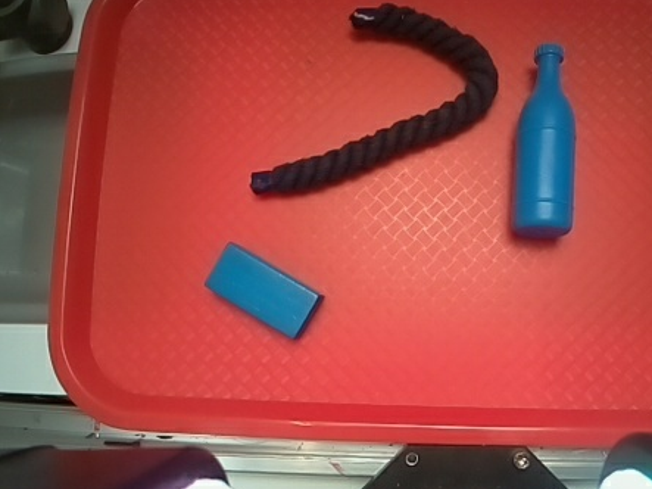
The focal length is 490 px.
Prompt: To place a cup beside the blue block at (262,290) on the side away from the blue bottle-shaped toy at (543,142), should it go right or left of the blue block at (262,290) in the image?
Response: left

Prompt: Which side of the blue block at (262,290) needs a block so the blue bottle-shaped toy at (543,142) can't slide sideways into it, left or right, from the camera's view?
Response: right

